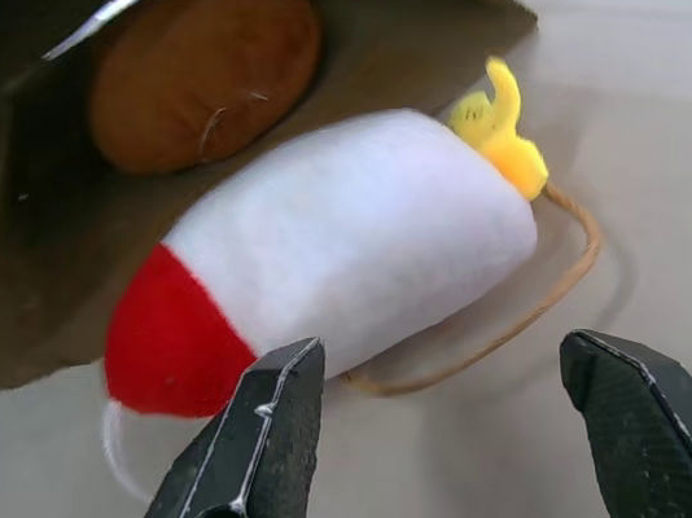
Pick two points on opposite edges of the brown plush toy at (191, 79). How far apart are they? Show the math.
True size ≈ 7.7 cm
Edges: (93, 79), (311, 79)
Apparent size = 311 − 93 = 218 px
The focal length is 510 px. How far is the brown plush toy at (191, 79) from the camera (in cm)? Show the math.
Distance from the camera = focal length × true size ÷ apparent size = 510 × 7.7 ÷ 218 = 18.0 cm
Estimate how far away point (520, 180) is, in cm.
14.1
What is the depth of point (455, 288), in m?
0.129
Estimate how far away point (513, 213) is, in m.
0.129
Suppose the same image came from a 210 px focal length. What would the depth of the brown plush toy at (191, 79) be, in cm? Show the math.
Distance from the camera = focal length × true size ÷ apparent size = 210 × 7.7 ÷ 218 = 7.4 cm
